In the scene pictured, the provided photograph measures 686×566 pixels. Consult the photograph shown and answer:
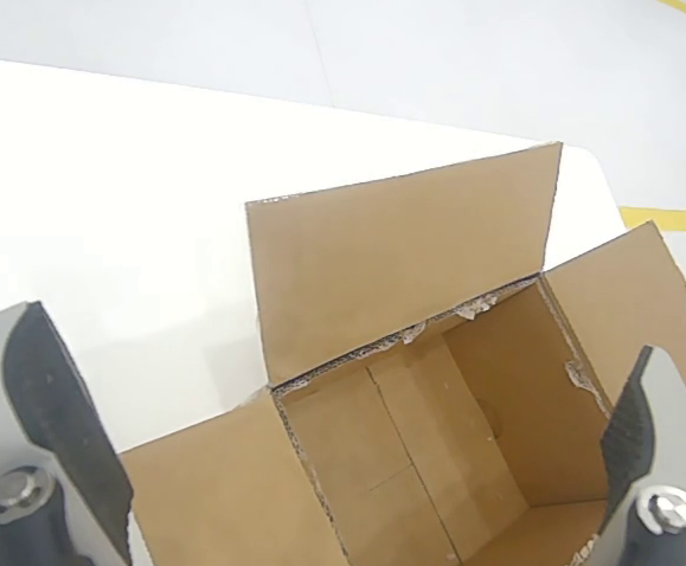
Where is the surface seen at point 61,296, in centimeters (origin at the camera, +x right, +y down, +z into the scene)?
(-23.5, 1.2, 47.9)

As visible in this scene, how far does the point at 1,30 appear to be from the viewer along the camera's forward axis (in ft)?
4.151

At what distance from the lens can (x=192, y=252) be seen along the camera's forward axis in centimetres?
55.2

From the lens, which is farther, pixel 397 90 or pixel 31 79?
pixel 397 90

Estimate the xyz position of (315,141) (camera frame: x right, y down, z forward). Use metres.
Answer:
(-0.032, -0.167, 0.688)

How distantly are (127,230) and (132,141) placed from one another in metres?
0.100

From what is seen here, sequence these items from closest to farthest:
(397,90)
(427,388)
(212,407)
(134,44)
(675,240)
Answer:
(212,407), (427,388), (134,44), (397,90), (675,240)

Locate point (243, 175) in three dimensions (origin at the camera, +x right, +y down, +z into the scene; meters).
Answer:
(-0.105, -0.113, 0.617)

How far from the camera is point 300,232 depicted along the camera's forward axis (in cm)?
35.1

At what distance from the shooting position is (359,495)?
51.3 cm

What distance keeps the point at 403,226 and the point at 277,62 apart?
1.381 metres

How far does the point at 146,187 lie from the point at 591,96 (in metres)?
2.435

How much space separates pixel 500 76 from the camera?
2.174 metres

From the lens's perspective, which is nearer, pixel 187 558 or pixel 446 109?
pixel 187 558

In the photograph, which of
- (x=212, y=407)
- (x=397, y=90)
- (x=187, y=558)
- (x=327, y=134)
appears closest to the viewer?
(x=187, y=558)

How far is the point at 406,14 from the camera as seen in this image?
2023mm

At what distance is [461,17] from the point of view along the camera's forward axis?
86.67 inches

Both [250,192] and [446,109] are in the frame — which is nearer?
[250,192]

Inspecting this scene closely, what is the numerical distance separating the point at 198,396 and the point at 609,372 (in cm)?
37.5

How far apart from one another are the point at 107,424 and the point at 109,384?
34mm

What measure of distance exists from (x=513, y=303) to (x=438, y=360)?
114 mm

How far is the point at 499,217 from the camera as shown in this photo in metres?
0.458

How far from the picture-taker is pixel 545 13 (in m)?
2.574
